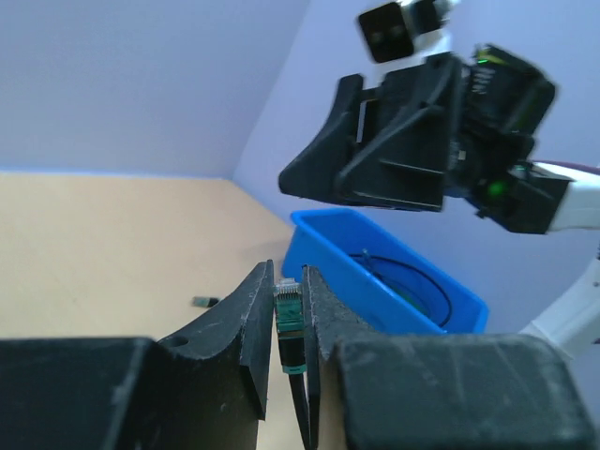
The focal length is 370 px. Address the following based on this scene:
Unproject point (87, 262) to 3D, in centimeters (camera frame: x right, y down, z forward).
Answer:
(-29.2, 4.3, 49.4)

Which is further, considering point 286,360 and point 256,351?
point 286,360

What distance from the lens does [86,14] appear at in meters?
0.55

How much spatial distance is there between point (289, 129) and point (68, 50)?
1.742ft

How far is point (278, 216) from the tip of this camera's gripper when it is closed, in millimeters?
870

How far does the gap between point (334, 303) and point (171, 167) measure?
85.0 cm

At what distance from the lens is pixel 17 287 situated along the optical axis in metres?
0.41

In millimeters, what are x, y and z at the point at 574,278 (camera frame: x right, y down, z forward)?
(538, 96, 719)

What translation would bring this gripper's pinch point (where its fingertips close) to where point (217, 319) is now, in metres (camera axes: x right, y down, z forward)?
(-0.014, 0.005, -0.062)

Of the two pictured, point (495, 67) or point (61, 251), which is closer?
point (495, 67)

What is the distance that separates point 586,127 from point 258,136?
74.5 centimetres

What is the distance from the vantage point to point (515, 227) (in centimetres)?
32.5

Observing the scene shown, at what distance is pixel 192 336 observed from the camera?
0.248 feet

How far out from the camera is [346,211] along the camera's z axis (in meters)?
0.86

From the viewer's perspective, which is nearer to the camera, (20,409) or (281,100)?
(20,409)

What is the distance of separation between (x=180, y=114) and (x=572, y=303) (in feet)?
2.55

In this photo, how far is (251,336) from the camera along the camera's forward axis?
82 mm

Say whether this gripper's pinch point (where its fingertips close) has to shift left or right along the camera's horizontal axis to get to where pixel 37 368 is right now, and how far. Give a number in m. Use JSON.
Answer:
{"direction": "left", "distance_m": 0.017}

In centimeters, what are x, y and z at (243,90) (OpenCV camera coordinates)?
(-14.7, -34.6, 90.4)

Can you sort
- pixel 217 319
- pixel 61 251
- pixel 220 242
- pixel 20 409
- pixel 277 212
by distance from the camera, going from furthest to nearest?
pixel 277 212 → pixel 220 242 → pixel 61 251 → pixel 217 319 → pixel 20 409

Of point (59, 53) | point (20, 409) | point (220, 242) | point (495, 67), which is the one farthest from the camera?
point (220, 242)

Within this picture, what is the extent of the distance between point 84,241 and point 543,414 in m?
0.60

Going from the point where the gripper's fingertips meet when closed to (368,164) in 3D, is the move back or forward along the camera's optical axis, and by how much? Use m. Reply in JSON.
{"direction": "forward", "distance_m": 0.050}

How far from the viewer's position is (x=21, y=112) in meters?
0.56

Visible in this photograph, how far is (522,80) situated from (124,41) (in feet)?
2.00

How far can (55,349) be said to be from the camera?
33 millimetres

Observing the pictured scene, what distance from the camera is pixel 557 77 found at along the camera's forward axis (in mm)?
694
